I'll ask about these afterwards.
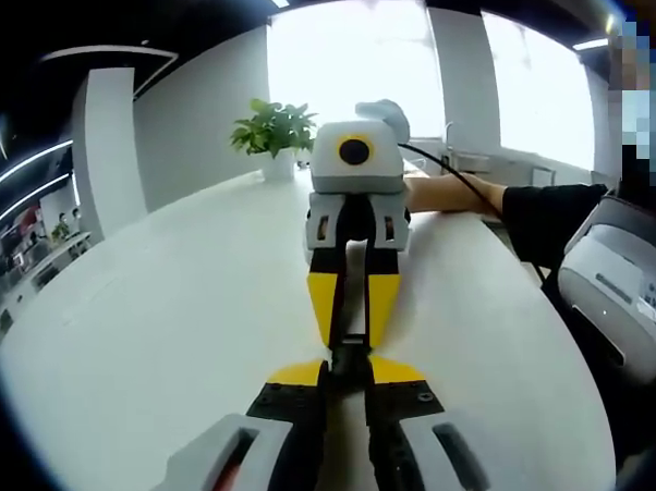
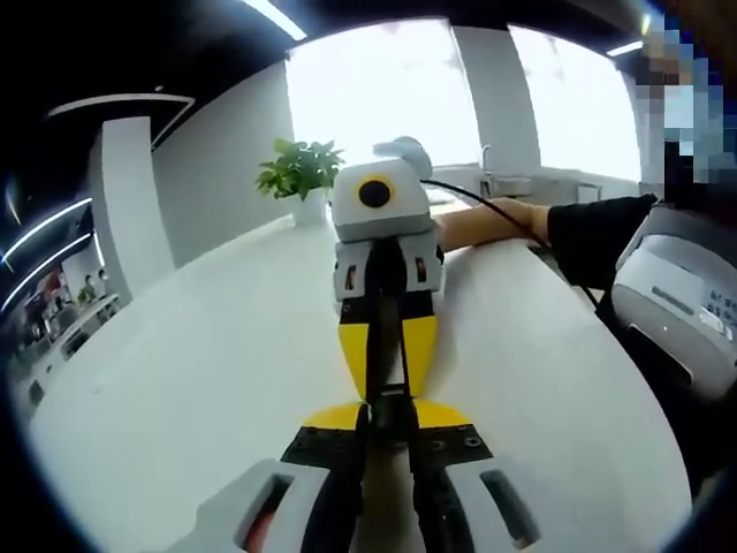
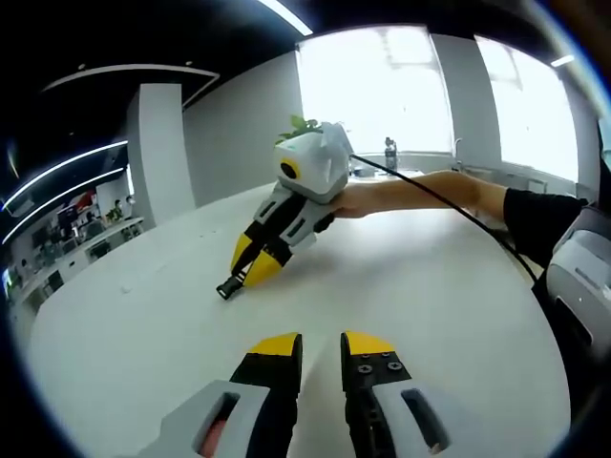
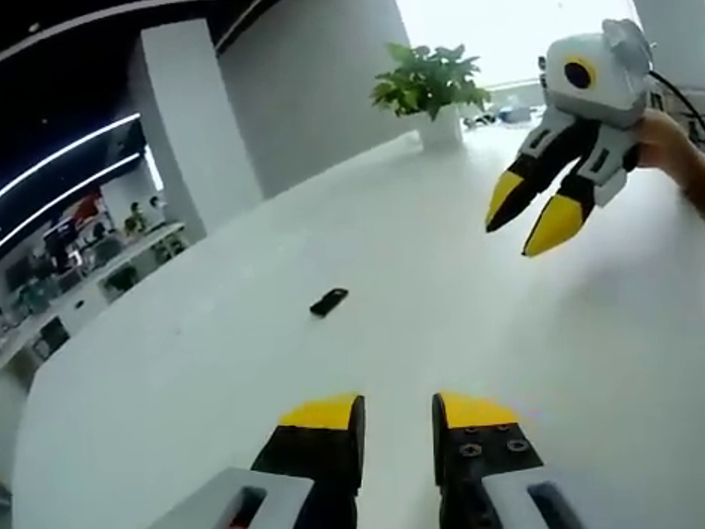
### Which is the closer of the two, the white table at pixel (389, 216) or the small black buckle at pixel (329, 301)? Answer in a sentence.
The small black buckle is nearer.

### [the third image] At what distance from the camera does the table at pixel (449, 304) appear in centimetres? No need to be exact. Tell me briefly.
Approximately 15 centimetres.

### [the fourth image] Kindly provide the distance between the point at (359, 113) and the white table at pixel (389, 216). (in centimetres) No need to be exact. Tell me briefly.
Just about 243 centimetres.

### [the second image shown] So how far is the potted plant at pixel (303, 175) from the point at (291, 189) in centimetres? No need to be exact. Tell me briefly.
~7 centimetres

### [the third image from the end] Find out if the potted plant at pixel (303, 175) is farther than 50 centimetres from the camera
yep

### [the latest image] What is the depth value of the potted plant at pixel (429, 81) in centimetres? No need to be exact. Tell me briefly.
Roughly 82 centimetres.

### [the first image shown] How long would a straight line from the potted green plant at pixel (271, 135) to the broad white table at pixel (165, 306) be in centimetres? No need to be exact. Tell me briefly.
Just about 80 centimetres.

